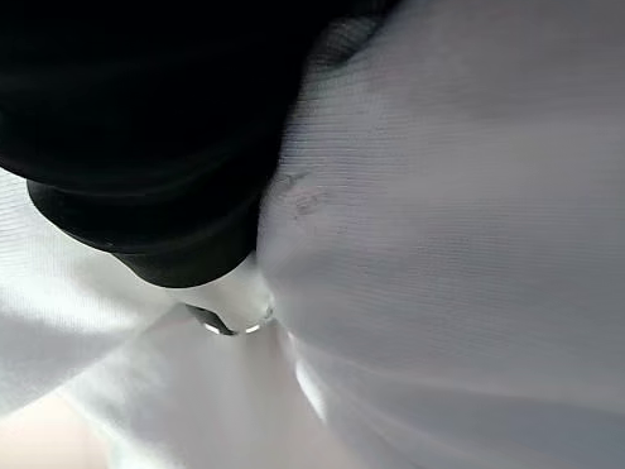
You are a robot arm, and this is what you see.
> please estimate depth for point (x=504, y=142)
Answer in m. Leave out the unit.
0.050
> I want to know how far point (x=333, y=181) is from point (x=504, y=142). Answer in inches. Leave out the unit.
0.9
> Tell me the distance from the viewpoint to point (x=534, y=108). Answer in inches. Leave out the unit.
1.9
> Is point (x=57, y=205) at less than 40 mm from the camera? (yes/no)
No
